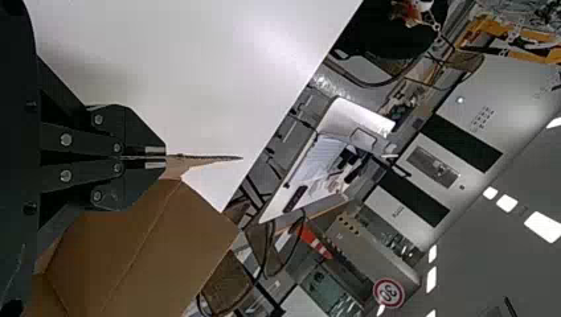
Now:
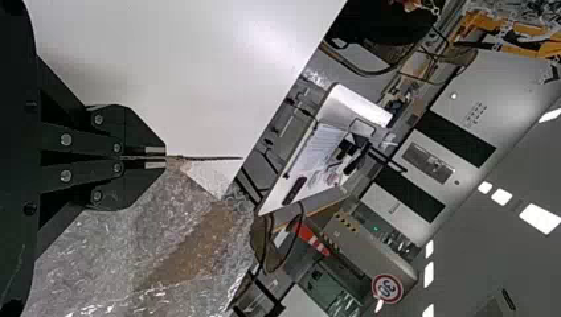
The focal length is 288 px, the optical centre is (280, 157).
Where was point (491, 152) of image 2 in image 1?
[497, 157]
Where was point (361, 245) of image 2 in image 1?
[364, 248]
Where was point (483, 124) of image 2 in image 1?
[489, 129]
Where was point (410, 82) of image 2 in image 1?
[416, 87]
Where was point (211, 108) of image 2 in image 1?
[210, 134]
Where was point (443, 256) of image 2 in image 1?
[446, 263]
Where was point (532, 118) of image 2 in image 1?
[540, 123]
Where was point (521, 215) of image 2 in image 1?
[526, 223]
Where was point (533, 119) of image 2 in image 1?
[541, 125]
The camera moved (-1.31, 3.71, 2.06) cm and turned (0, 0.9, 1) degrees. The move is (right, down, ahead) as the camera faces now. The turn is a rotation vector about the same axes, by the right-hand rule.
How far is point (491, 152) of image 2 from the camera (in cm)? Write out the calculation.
Match in image 1: (497, 157)
Lens distortion: small
With the camera's turn undone = (497, 157) rotated by (0, -0.9, -1) degrees = (490, 153)
Disparity in x = 490 − 491 = -1 px, too small to triangulate
Depth by eye ≈ 778.3 cm
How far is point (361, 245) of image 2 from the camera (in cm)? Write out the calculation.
Match in image 1: (364, 248)
Lens distortion: small
With the camera's turn undone = (364, 248) rotated by (0, -0.9, -1) degrees = (361, 246)
Disparity in y = 246 − 245 = 1 px, too small to triangulate
Depth by eye ≈ 754.2 cm
